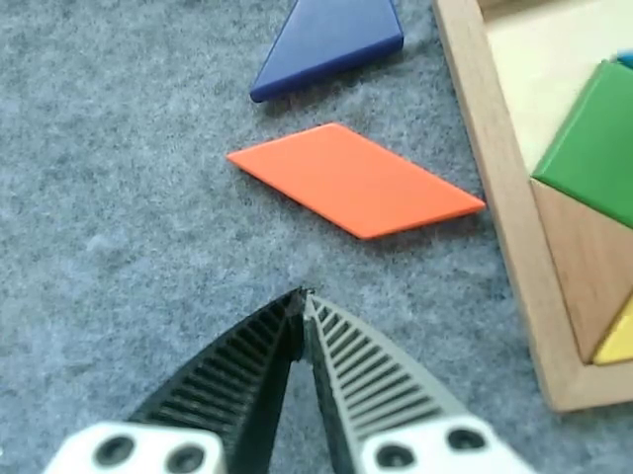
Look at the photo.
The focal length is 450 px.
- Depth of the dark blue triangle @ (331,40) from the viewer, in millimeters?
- It's roughly 128 millimeters from the lens.
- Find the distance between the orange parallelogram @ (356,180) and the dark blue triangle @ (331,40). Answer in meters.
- Just about 0.041 meters.
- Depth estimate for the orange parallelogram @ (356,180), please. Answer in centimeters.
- Depth: 12.4 centimeters.
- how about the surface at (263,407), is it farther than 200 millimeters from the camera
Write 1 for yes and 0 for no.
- 0
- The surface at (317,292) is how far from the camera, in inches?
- It's 5.3 inches away.
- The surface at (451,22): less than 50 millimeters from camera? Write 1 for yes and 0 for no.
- 0
